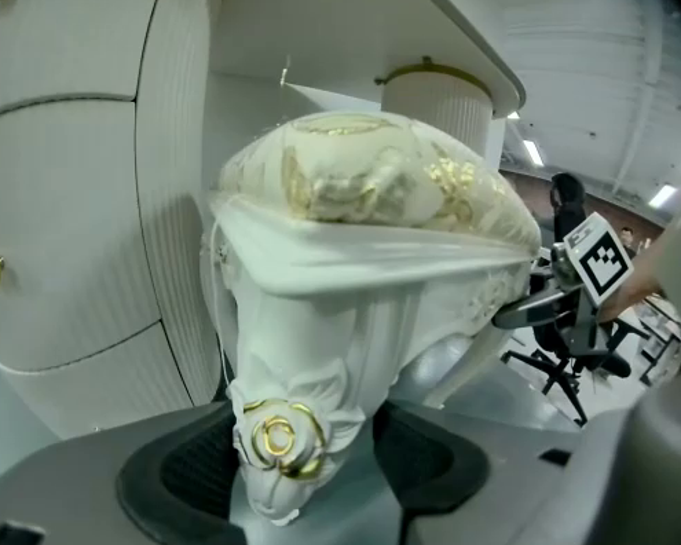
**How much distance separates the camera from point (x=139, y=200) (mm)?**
148 mm from the camera.

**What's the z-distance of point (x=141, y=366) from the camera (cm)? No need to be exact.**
17 cm from the camera.

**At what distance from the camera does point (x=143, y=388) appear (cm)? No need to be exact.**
Point (x=143, y=388) sits about 17 cm away.

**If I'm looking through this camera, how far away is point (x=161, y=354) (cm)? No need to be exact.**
20 cm from the camera.

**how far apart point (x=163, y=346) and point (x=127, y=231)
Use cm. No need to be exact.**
I get 16 cm.

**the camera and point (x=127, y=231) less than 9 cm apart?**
No

